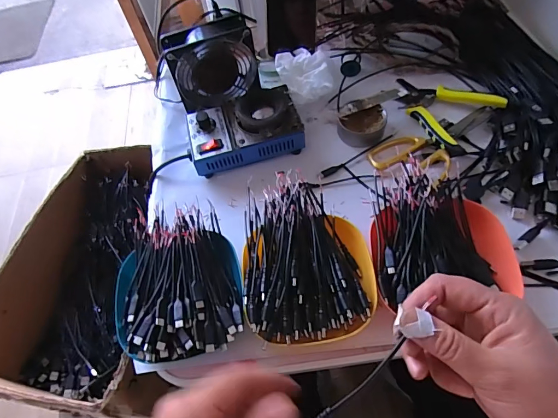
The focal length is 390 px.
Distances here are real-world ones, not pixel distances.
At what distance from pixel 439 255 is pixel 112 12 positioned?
5.871 feet

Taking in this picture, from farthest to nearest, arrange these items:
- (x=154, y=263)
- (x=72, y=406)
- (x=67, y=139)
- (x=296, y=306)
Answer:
(x=67, y=139) > (x=72, y=406) > (x=154, y=263) > (x=296, y=306)

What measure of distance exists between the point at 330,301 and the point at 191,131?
292 millimetres

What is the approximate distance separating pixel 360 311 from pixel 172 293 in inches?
7.51

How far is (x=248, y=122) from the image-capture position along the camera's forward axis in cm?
49.8

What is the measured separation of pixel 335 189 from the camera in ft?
1.63

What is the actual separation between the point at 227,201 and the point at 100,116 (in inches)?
42.88

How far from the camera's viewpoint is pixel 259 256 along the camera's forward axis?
42.3cm

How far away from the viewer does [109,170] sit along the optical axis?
791 mm

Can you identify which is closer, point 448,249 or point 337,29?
point 448,249

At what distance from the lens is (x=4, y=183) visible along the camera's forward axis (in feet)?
4.14

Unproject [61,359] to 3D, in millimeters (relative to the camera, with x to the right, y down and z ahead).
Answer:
(-372, 257, 647)

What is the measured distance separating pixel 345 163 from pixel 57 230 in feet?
1.83

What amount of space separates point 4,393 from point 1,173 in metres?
1.05

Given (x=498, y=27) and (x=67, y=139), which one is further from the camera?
(x=67, y=139)

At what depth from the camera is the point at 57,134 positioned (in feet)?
4.49

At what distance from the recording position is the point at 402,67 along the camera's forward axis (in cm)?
58.0

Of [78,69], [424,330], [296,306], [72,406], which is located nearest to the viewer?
[424,330]

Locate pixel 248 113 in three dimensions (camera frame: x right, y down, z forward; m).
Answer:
(-0.040, -0.124, 0.506)

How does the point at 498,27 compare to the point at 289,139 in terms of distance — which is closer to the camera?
the point at 289,139

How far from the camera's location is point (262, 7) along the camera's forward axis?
0.58 m

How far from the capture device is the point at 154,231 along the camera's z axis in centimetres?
43.9

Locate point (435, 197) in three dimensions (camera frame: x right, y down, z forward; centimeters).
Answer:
(16.7, -1.3, 42.6)
